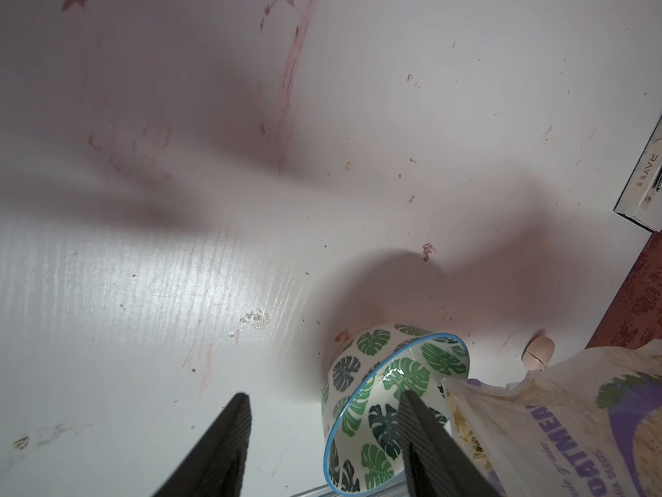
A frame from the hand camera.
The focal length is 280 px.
The bowl seen at (362, 430) is at a depth of 22 cm.
The lateral and vertical move bringing the gripper in line with the bowl seen at (362, 430) is 3 cm right and 13 cm down.
